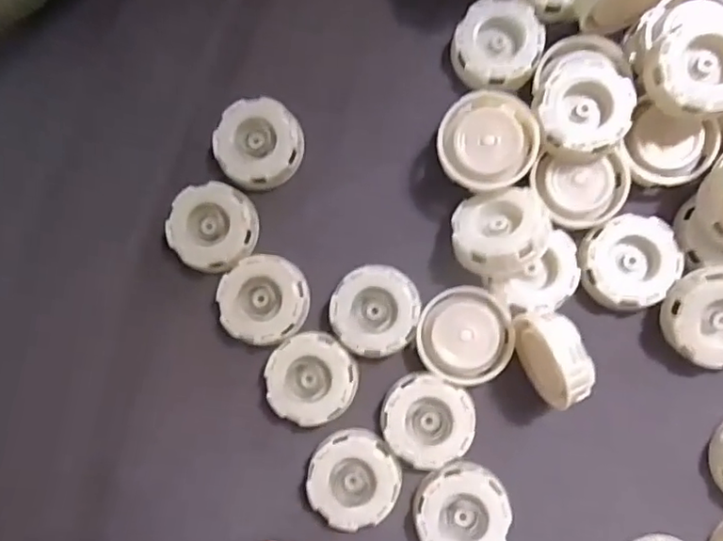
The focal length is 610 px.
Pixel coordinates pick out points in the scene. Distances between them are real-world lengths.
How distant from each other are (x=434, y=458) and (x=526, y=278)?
0.457 ft

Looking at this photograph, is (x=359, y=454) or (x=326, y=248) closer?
(x=359, y=454)

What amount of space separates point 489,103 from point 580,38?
0.085 meters

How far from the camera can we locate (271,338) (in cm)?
43.1

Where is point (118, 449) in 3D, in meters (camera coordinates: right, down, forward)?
(-0.185, 0.136, 0.456)

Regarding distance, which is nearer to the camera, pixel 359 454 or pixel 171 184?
pixel 359 454

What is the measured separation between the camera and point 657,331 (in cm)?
42.2

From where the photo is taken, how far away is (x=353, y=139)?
0.461 m

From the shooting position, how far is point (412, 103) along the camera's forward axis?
0.458 m

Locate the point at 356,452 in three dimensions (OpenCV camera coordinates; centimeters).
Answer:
(-0.4, 12.5, 41.5)

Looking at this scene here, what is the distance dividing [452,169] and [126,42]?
270 millimetres

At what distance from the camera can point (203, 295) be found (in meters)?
0.452

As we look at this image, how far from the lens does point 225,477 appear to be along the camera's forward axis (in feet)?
1.461

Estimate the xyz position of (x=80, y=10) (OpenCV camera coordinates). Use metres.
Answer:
(-0.219, -0.203, 0.473)

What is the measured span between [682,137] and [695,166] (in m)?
0.023

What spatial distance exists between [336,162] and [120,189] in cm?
16.6

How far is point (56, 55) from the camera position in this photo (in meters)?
0.472

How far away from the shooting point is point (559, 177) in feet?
1.404

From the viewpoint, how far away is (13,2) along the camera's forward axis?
1.456ft

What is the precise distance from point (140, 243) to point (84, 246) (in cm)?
4.5
